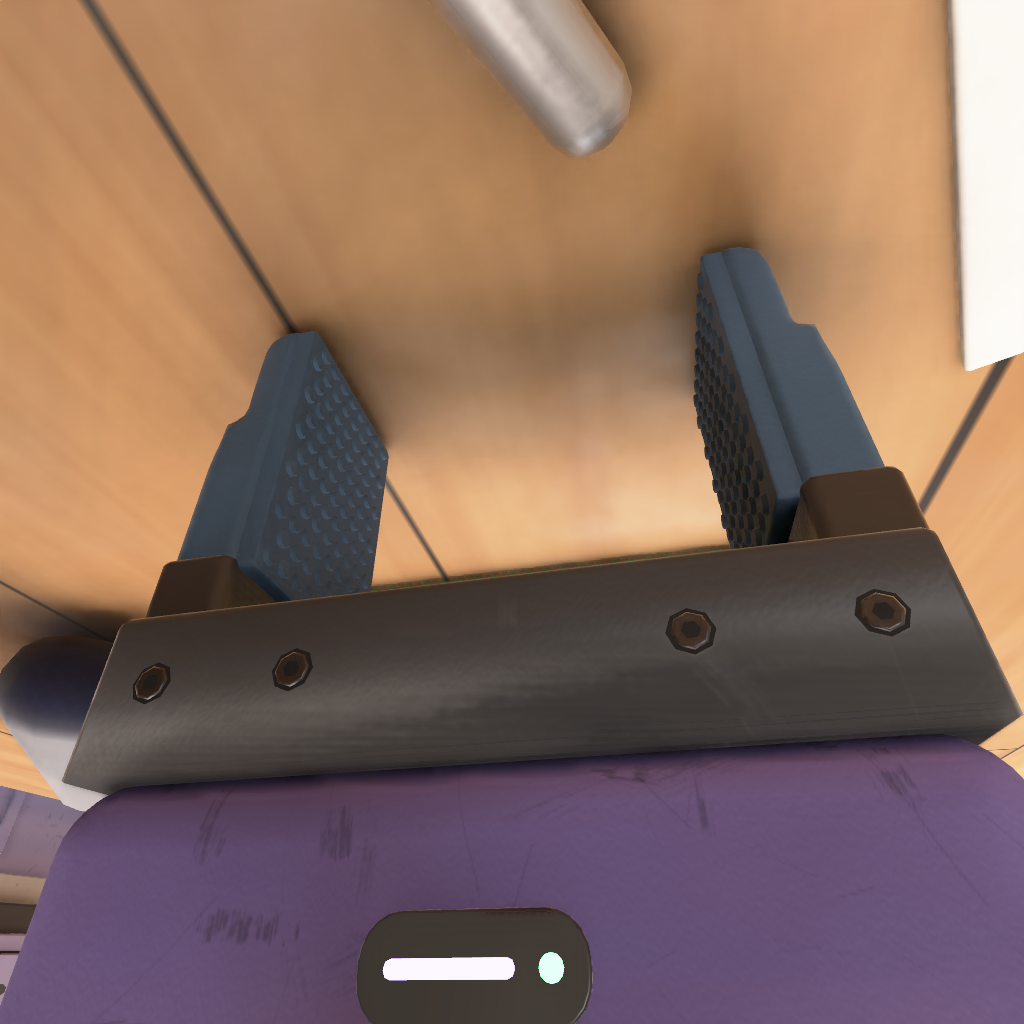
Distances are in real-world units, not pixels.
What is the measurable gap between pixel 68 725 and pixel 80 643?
0.088 ft

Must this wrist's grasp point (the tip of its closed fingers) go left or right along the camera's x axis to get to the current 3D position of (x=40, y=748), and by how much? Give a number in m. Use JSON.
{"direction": "left", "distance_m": 0.165}

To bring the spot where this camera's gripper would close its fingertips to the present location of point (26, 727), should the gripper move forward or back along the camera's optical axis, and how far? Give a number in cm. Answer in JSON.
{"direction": "forward", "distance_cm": 7.3}

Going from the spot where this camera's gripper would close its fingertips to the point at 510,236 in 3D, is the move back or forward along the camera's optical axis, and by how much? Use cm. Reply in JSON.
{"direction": "back", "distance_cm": 2.2}

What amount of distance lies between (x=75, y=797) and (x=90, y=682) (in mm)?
138

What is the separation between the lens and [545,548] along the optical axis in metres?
0.188

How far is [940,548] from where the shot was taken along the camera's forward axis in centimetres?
6.2

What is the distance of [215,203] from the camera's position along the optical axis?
0.101 meters

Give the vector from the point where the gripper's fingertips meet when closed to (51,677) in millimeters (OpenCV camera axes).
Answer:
(-150, 82, 73)

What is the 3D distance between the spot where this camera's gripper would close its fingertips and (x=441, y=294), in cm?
2.2

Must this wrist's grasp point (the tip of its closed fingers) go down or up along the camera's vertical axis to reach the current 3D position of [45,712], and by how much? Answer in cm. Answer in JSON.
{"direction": "down", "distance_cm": 9.3}

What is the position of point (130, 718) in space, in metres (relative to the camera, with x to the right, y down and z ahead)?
(-0.043, 0.023, 0.070)

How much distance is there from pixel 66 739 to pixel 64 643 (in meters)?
0.031

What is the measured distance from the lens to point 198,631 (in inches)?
2.96

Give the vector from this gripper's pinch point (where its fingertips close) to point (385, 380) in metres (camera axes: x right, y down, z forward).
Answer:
(-0.028, 0.001, 0.004)

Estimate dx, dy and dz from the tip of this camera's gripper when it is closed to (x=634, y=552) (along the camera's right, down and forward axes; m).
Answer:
(0.036, 0.041, 0.062)

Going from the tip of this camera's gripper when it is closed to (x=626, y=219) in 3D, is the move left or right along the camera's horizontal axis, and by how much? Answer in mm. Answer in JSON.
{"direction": "right", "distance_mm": 18}

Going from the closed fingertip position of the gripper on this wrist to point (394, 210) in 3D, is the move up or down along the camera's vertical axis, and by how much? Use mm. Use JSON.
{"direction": "up", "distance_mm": 20}

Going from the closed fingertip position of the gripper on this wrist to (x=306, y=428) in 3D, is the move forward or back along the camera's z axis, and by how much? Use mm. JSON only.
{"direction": "back", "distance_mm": 20}

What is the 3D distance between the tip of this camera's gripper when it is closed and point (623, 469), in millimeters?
44
